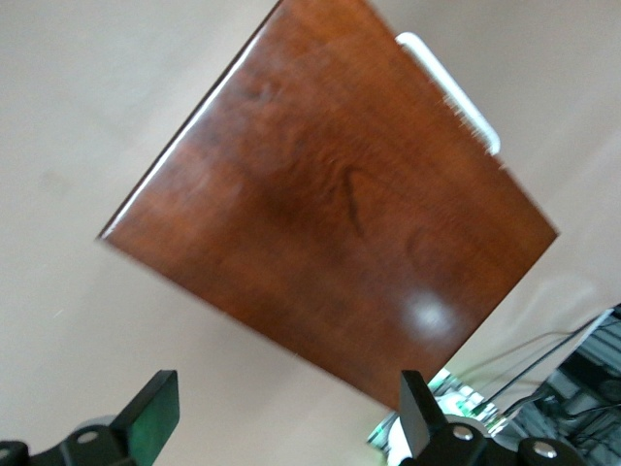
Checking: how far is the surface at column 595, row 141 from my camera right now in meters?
approx. 0.616 metres
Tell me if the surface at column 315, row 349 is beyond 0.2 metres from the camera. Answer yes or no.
yes
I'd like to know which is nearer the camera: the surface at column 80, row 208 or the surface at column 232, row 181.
the surface at column 232, row 181
